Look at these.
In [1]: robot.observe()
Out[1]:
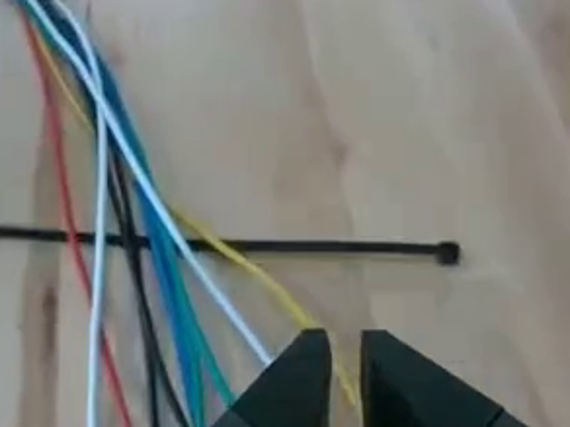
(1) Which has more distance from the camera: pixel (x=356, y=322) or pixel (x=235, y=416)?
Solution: Pixel (x=356, y=322).
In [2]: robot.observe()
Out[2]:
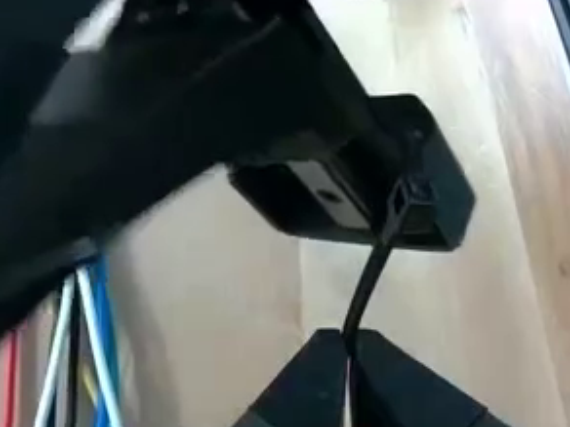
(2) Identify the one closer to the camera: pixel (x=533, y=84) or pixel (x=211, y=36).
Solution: Pixel (x=211, y=36).
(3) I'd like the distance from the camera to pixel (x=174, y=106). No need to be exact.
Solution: 4 in.
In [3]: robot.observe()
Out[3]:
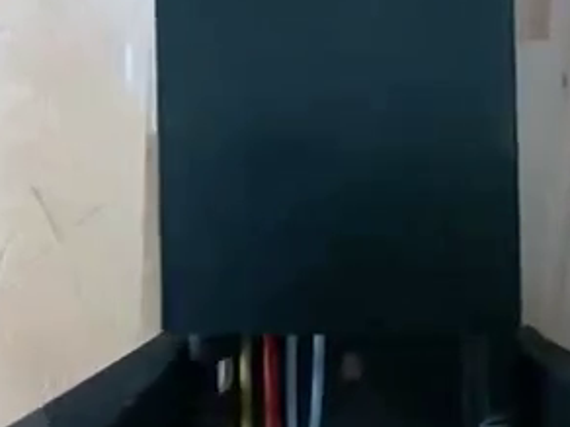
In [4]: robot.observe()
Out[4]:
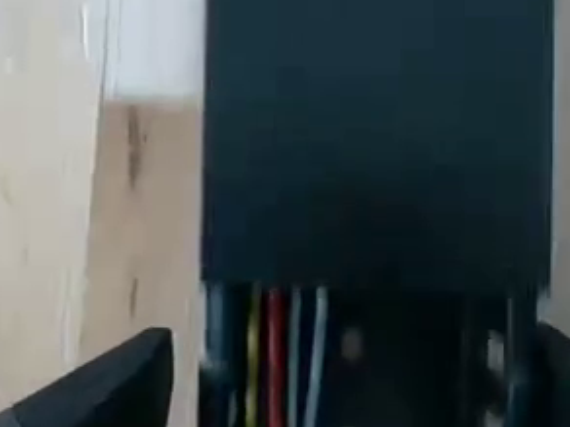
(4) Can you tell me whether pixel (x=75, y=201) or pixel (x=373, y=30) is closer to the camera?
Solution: Pixel (x=373, y=30).
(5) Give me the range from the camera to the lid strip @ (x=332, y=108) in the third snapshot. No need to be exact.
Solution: 4 in.
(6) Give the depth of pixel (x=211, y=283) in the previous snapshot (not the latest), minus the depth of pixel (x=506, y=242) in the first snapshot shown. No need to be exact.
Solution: -5 in.
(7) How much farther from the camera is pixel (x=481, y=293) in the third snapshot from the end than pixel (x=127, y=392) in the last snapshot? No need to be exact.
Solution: 5 in.
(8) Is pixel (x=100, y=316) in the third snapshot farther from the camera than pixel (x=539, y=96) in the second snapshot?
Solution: No.
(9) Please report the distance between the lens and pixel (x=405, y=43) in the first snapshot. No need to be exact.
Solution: 10 in.
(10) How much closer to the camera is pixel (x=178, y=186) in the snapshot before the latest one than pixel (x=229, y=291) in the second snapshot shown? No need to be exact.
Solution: 4 in.
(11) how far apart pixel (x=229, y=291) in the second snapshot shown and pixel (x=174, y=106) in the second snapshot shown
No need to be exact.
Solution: 4 in.
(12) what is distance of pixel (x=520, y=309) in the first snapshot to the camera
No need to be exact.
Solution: 8 in.
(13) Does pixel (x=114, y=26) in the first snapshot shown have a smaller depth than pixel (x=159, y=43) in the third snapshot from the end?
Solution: No.
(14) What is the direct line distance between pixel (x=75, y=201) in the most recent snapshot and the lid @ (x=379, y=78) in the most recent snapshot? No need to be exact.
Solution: 4 in.
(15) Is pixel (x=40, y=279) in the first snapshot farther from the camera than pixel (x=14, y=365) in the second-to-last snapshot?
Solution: Yes.
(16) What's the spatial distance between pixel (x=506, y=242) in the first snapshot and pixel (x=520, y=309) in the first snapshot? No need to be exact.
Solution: 1 in.
